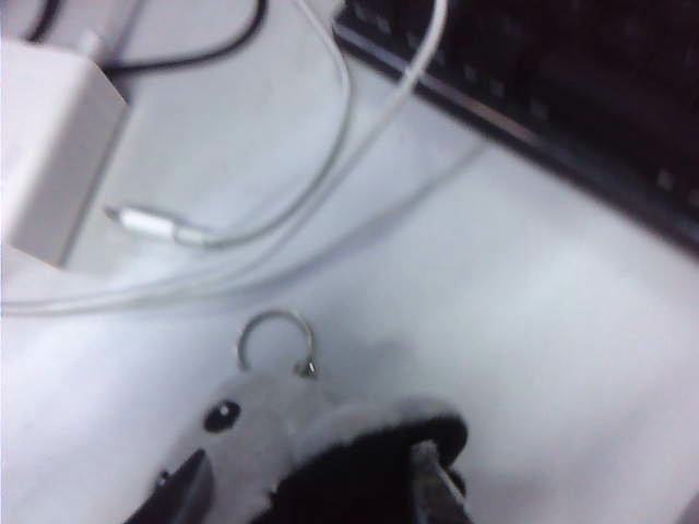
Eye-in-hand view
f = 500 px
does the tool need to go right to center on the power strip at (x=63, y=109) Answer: No
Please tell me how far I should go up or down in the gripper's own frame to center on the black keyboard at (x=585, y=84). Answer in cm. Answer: up 4.8
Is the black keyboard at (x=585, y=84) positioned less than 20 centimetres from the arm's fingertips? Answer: Yes
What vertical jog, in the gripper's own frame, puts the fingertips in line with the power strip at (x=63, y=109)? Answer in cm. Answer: up 4.0
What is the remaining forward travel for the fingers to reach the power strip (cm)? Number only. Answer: 9.5
